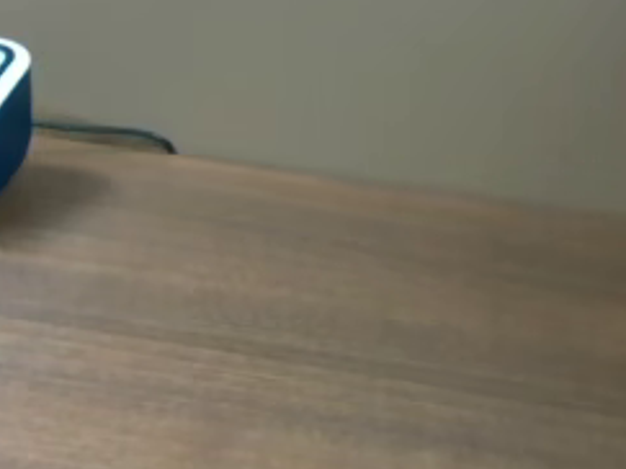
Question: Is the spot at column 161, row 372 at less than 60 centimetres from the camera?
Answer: Yes.

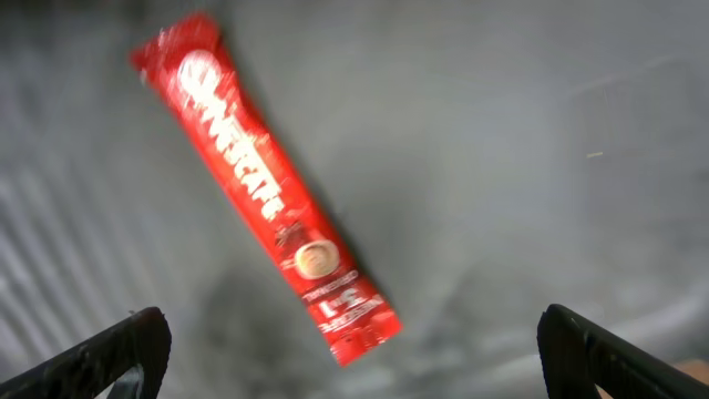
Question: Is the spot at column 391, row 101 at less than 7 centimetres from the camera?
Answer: No.

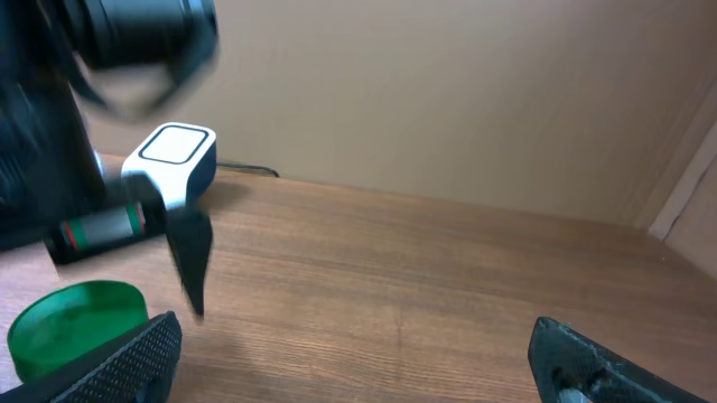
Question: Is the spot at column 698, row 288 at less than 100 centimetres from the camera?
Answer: Yes.

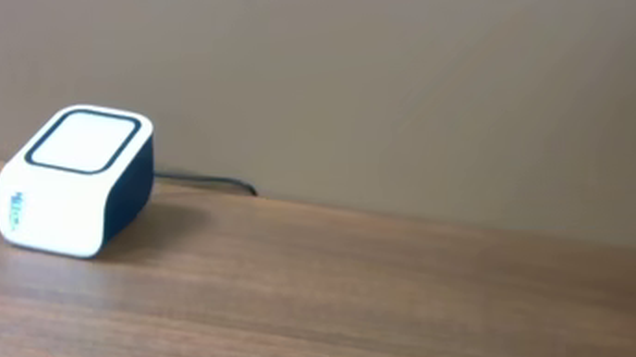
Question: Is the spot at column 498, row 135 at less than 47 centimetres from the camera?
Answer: No.

